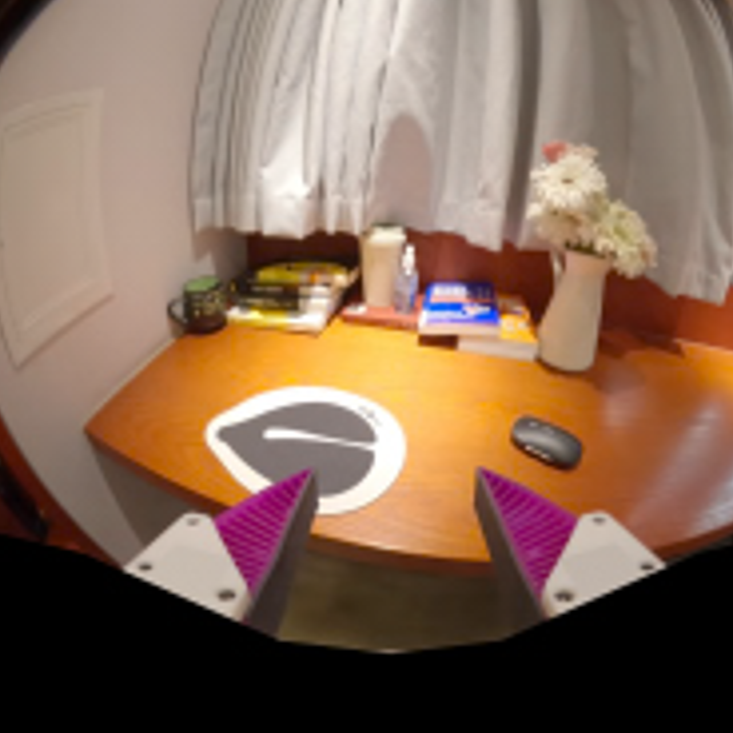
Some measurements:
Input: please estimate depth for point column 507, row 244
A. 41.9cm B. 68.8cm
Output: B.
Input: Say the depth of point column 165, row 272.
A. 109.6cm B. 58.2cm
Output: B.
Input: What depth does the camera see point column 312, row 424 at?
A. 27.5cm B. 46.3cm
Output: B.
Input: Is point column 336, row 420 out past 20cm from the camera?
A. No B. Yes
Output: B.
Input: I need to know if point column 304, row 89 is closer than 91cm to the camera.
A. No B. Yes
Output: B.
